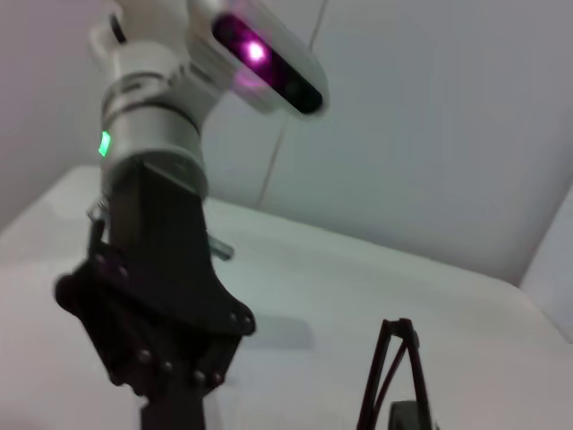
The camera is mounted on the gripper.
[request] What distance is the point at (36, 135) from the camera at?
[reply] The point at (36, 135) sits about 61.6 centimetres away.
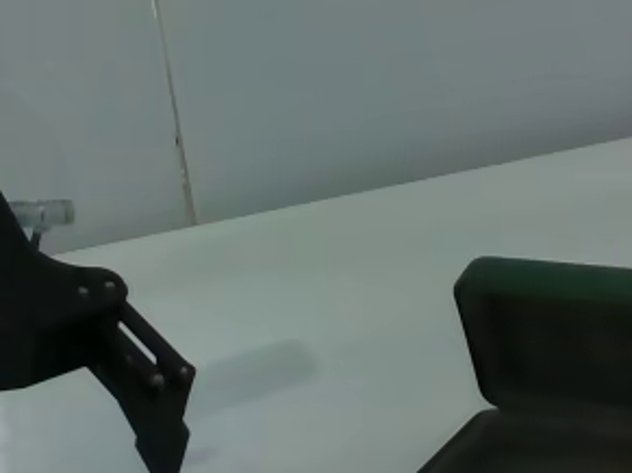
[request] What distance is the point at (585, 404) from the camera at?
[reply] The point at (585, 404) sits about 52.1 centimetres away.
